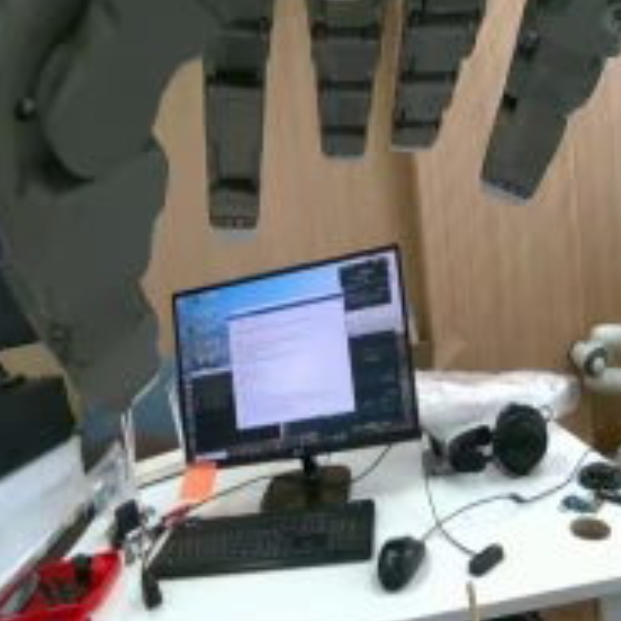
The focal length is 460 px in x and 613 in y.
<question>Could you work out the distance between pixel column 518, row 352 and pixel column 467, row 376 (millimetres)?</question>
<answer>Just about 1492 mm.</answer>
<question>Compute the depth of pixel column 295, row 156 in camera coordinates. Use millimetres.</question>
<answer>Somewhere near 2648 mm.</answer>
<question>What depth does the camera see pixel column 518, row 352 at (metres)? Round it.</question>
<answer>Maybe 2.45 m.</answer>
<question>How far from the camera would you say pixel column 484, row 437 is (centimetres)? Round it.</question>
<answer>About 103 cm from the camera.</answer>
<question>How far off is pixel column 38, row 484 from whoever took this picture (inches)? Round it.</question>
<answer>Roughly 44 in from the viewpoint.</answer>
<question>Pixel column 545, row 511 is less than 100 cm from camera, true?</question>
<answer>yes</answer>
